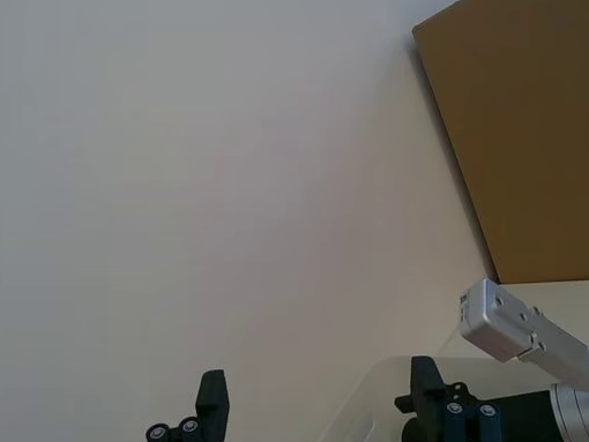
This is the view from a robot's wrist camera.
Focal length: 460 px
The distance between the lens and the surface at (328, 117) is 67.5 cm.
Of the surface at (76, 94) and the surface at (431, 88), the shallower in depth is the surface at (76, 94).
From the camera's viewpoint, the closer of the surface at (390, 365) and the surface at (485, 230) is the surface at (390, 365).
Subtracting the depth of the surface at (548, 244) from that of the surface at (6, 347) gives -45.6 cm.
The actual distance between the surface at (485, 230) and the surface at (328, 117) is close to 43.1 cm.
